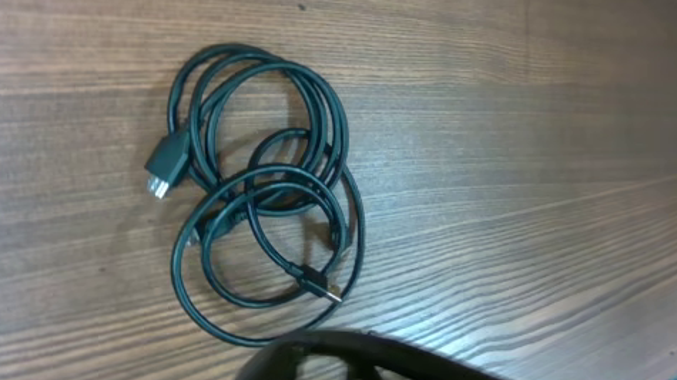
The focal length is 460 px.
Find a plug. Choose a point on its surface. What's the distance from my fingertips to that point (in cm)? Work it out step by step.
Where the fingertips would meet: at (322, 367), depth ≈ 9.5 cm
Plug: at (170, 160), depth ≈ 26.0 cm
Forward = object depth - fingertip depth = 26.0 - 9.5 = 16.5 cm
Right of the fingertips ≈ -8.7 cm
Down from the fingertips ≈ -5.8 cm
Total distance = √(forward² + right² + down²) = √(16.5² + (-8.7)² + (-5.8)²) = 19.5 cm
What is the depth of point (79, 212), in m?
0.251
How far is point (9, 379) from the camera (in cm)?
23.8
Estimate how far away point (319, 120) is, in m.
0.312
